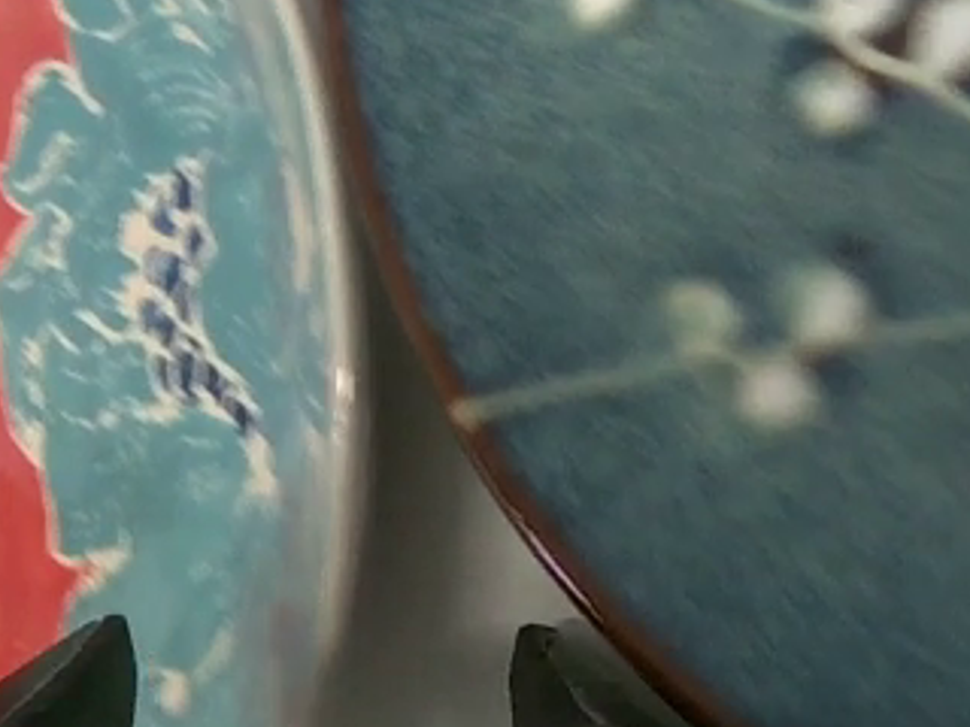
- the plate seen at <847, 159> forward separation from fingertips along the gripper's pointing direction: 0.009 m
- left or right from the gripper to the plate seen at <847, 159>: Right
